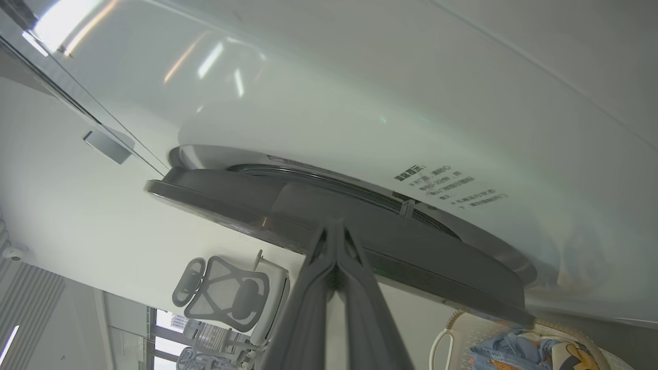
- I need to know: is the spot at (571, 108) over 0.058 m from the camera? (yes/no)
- yes
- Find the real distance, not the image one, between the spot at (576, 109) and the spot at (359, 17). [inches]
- around 3.6 in
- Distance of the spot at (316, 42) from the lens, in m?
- around 0.082 m
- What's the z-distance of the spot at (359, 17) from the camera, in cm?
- around 8.5 cm
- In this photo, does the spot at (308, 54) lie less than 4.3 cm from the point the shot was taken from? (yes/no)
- no
